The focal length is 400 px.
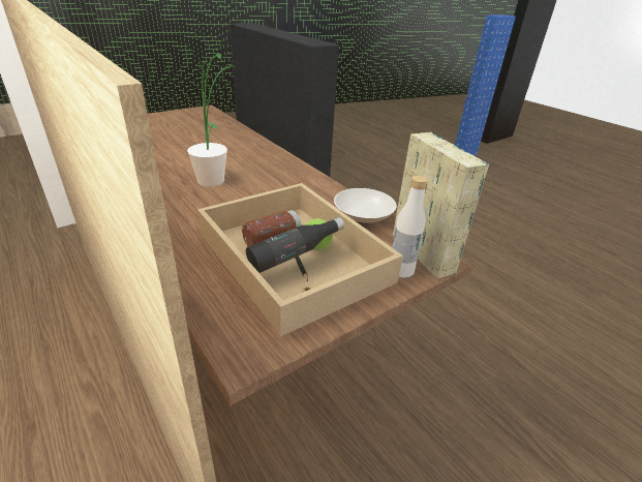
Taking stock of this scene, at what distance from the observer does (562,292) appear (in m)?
1.92

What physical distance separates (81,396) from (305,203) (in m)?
0.99

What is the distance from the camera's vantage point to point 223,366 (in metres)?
0.69

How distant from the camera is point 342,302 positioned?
818 mm

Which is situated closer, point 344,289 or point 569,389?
point 344,289

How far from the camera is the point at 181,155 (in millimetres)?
1433

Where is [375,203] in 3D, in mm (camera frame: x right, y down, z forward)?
(160, -110, 1182)

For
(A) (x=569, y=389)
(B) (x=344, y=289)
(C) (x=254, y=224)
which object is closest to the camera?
(B) (x=344, y=289)

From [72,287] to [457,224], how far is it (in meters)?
1.67

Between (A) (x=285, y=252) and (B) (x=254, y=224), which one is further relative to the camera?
(B) (x=254, y=224)

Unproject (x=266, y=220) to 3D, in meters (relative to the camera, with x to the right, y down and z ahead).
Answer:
(-0.129, -0.048, 0.954)

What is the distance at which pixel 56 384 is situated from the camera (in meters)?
1.37

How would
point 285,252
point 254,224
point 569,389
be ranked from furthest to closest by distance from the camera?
point 569,389 → point 254,224 → point 285,252

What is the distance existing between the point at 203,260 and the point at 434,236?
53.1 centimetres

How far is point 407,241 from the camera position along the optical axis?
867 millimetres

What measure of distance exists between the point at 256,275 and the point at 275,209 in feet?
1.17

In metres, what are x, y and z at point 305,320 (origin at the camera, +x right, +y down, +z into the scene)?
(-0.030, 0.152, 0.775)

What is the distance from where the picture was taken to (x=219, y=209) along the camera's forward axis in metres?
1.00

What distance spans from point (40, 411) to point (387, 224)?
123.5cm

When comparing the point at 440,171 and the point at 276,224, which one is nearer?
the point at 440,171

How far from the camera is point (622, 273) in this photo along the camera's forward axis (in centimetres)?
206.6

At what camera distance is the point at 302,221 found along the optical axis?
1.09 m

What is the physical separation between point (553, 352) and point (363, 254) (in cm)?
111.6
